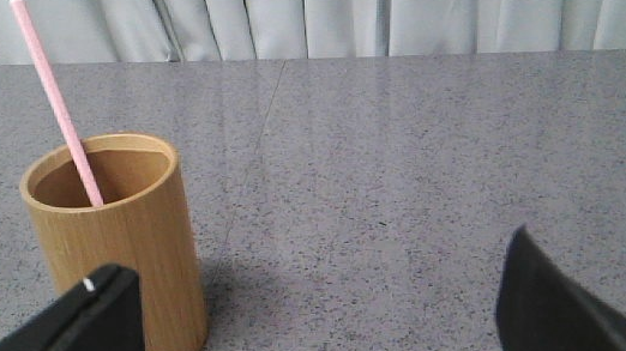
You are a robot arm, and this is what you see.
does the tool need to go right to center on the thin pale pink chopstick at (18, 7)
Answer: No.
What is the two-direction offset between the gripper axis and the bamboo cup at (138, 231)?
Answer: Left 8.9 cm / down 7.9 cm.
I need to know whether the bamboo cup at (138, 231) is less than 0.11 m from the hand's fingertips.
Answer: No.
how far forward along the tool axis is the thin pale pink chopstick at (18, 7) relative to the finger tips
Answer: Approximately 23.8 cm.
